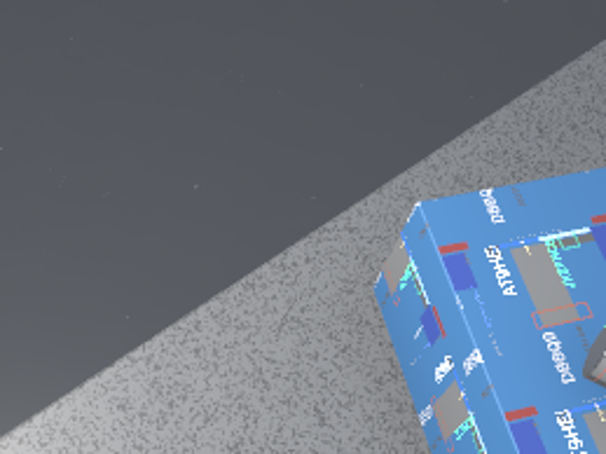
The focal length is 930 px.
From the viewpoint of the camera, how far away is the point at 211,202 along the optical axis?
4.233 ft

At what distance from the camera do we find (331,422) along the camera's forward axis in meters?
0.47

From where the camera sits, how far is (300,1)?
149.5cm

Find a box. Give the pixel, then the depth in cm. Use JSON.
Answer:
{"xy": [562, 448], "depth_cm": 37.8}

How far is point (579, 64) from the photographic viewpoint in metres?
0.60

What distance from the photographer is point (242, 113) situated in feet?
4.50

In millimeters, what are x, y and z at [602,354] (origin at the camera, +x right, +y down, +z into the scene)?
(117, 50, 376)

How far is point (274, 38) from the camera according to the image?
1.45 meters

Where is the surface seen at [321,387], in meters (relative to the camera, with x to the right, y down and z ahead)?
(0.009, 0.081, 0.473)

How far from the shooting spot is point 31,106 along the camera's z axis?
132.2 centimetres

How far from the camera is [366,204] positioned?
0.53 meters
